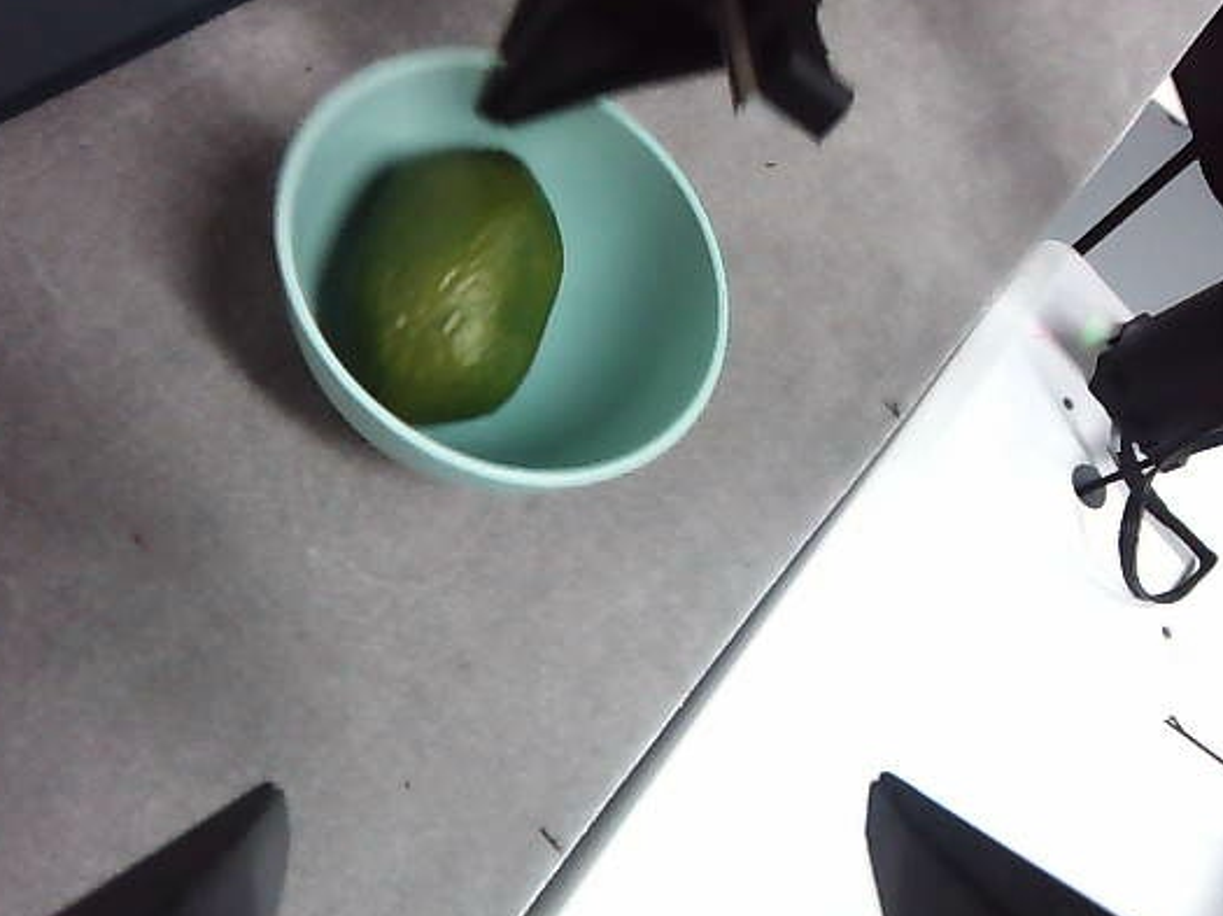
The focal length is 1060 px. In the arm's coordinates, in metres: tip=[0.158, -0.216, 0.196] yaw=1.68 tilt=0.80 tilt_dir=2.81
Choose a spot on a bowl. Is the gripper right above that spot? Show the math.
Bowl: at (658, 343)
Spot straight below the gripper: (313, 886)
Error right in the picture: about 0.079 m
Error up in the picture: about 0.152 m
Picture right, in the arm's axes = (cos(yaw), sin(yaw)) = (cos(1.68), sin(1.68)) = (-0.109, 0.994)
Picture up, in the arm's axes = (-sin(yaw), cos(yaw)) = (-0.994, -0.109)
Move = error right * picture right + error up * picture up = 0.079 * (-0.109, 0.994) + 0.152 * (-0.994, -0.109) = (-0.160, 0.062) m
Goal = tip + move = (0.158, -0.216) + (-0.160, 0.062) = (-0.002, -0.154) m
Distance to move = sqrt((-0.160)^2 + 0.062^2) = 0.172 m
Lined up (within 0.02 m)? 0.172 >= 0.02, so no
